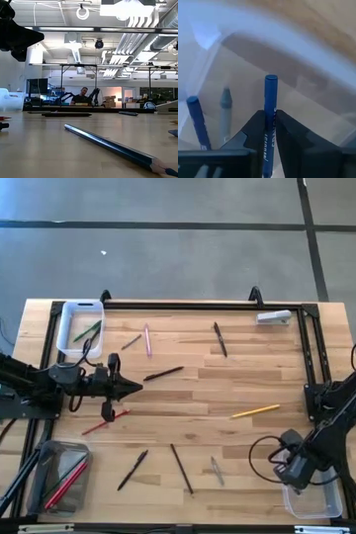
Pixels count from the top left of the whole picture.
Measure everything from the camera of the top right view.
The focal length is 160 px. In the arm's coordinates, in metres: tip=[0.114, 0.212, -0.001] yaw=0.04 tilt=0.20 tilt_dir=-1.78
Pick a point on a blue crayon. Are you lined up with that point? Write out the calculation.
Blue crayon: pixel (270, 107)
Spot straight below the gripper: (271, 108)
Gap right in the image ≈ -0.002 m
Gap up in the image ≈ 0.014 m
Image right, in the arm's axes = (cos(yaw), sin(yaw)) = (cos(0.04), sin(0.04)) = (0.999, 0.040)
Image up, in the arm's axes = (-sin(yaw), cos(yaw)) = (-0.040, 0.999)
Move = gap right × image right + gap up × image up = -0.002 × (0.999, 0.040) + 0.014 × (-0.040, 0.999) = (-0.003, 0.014) m
New position = tip + move = (0.114, 0.212) + (-0.003, 0.014) = (0.111, 0.226) m
Length of the move = √((-0.003)² + 0.014²) = 0.014 m
Lined up (within 0.02 m)? 0.014 < 0.02, so yes
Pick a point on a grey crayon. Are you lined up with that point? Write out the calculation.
Grey crayon: pixel (224, 111)
Spot straight below the gripper: (271, 108)
Gap right in the image ≈ -0.034 m
Gap up in the image ≈ -0.003 m
Image right, in the arm's axes = (cos(yaw), sin(yaw)) = (cos(0.04), sin(0.04)) = (0.999, 0.040)
Image up, in the arm's axes = (-sin(yaw), cos(yaw)) = (-0.040, 0.999)
Move = gap right × image right + gap up × image up = -0.034 × (0.999, 0.040) + (-0.003) × (-0.040, 0.999) = (-0.034, -0.004) m
New position = tip + move = (0.114, 0.212) + (-0.034, -0.004) = (0.080, 0.208) m
Length of the move = √((-0.034)² + (-0.004)²) = 0.034 m
Lined up (within 0.02 m)? 0.034 ≥ 0.02, so no
